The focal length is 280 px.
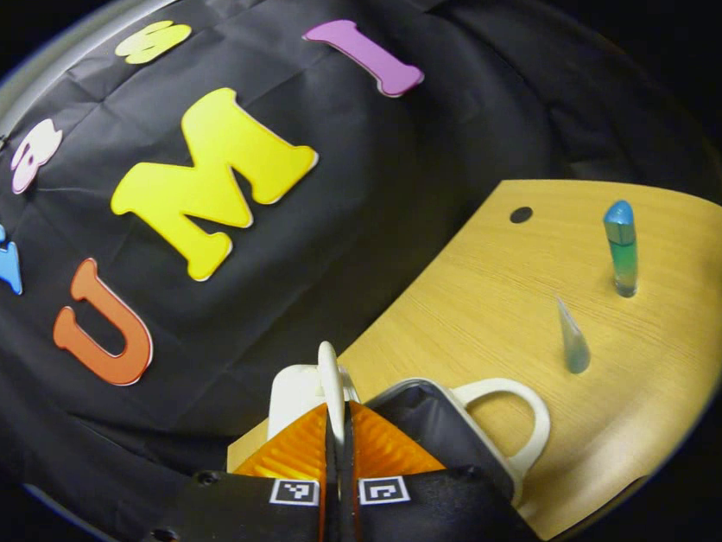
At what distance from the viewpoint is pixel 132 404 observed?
42.3 cm

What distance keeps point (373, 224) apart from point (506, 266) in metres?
0.26

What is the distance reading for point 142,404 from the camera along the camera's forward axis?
433mm

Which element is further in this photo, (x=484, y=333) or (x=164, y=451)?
(x=164, y=451)

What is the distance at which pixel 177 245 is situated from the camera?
41.2 cm

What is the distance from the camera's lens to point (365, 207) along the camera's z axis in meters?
0.49

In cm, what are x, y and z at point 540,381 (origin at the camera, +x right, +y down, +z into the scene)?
(21.4, 14.2, 24.7)

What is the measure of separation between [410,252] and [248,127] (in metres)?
0.42

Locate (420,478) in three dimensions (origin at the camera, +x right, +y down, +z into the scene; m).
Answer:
(0.020, 0.070, 0.059)

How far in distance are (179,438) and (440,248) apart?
33.87 inches

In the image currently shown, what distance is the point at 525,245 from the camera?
16.77 inches

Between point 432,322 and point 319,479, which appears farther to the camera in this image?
point 432,322

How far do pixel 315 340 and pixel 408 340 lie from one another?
0.19m

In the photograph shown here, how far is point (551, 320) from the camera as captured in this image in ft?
0.98

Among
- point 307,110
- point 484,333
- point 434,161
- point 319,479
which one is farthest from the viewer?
point 434,161

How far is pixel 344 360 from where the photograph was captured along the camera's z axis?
53.9cm

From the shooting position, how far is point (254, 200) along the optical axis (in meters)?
0.44

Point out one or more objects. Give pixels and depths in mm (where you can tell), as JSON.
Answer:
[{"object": "light wood table", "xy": [480, 299], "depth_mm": 420}, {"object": "suitcase", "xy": [454, 430]}]
